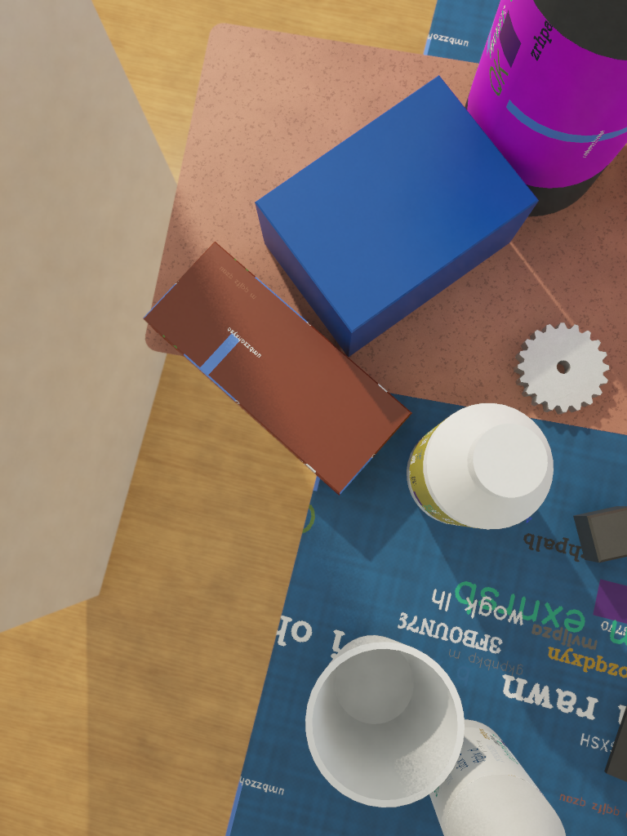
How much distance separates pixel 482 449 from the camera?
302 mm

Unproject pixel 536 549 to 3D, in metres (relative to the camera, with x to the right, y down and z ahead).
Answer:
(0.126, 0.074, 0.419)

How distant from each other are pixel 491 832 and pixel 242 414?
2.997ft

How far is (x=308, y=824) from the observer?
404 mm

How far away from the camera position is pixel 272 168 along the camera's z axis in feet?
1.47

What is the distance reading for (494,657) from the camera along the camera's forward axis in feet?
1.35

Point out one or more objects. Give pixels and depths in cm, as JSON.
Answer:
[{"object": "gear", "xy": [574, 362], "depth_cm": 42.1}, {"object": "cup", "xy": [384, 722], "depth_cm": 40.5}]

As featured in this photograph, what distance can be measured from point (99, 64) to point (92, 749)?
93.7 cm

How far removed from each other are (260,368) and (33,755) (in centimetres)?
97.0

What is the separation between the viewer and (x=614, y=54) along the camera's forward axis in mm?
286

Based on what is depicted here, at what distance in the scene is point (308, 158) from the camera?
0.45 metres

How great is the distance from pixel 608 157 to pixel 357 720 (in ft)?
1.07

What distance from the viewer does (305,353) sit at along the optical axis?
0.41 m

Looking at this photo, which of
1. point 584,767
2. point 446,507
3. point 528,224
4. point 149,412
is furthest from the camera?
point 149,412

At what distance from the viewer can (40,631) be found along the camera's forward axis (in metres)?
1.14

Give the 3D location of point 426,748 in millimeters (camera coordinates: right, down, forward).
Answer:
(54, 157, 355)

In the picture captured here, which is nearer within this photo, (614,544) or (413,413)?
(614,544)

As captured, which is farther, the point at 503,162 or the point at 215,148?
the point at 215,148
